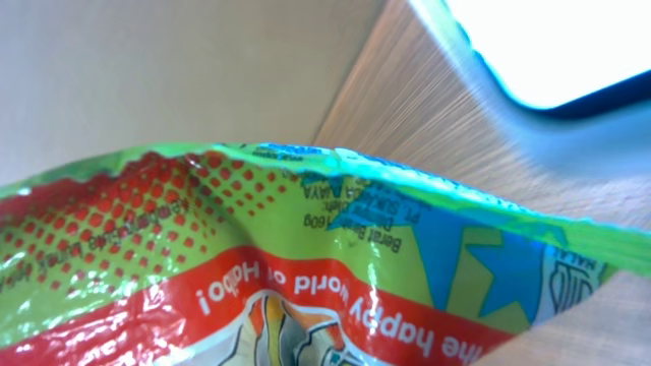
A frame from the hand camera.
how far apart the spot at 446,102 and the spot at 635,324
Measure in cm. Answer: 14.5
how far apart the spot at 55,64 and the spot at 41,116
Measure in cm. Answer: 7.5
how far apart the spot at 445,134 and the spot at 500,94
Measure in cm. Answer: 14.0
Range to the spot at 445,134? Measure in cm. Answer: 22.4
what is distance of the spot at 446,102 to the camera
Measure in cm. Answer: 21.5
